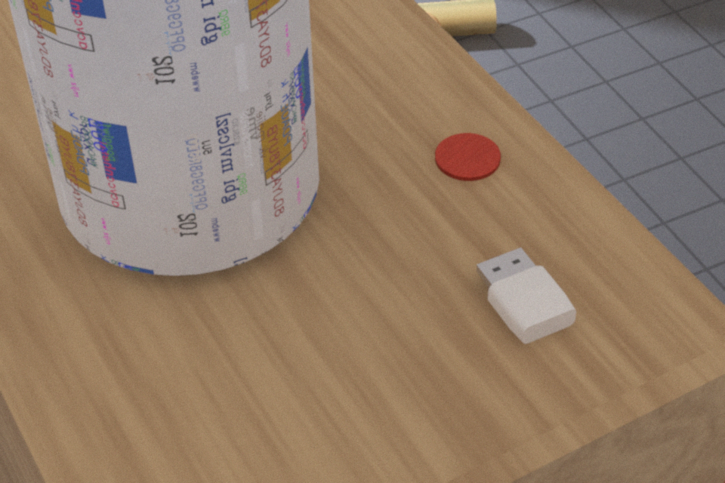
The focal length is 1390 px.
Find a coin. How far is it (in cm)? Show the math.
Location: (467, 157)
Edge pixels: (435, 156), (500, 156)
Size in the image = 500 - 435 = 65 px
Physical size ~ 1.9 cm
Depth = focal length * physical size / size in the image = 1390 * 1.9 / 65 = 40.6 cm
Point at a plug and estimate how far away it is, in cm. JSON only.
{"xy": [526, 296], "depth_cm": 36.8}
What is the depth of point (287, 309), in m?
0.376
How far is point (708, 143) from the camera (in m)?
1.002
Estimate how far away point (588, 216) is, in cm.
39.8
